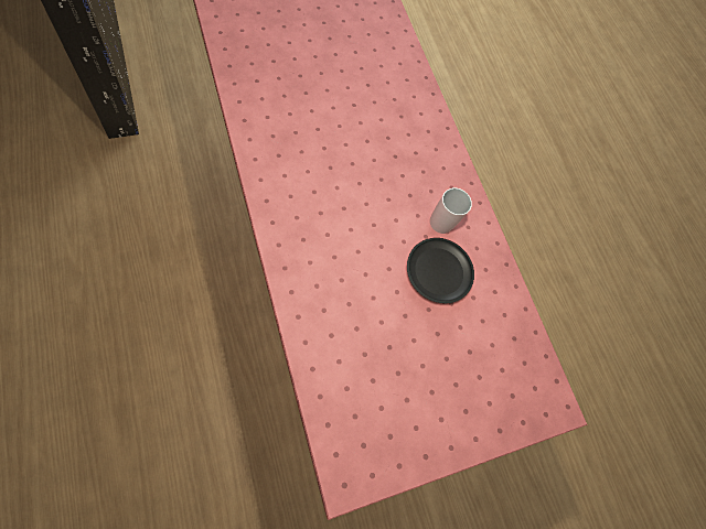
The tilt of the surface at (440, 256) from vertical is 90 deg.
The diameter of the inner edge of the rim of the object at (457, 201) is 2.2 inches.
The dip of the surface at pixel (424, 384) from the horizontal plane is 0 deg.
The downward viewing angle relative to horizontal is 66 deg.
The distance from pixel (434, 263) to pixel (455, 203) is 5.2 inches.
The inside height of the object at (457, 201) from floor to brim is 3.5 inches.
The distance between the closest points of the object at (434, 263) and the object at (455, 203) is 0.6 inches.
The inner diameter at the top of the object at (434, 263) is 5.2 inches.
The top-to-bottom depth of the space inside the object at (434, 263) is 0.4 inches.
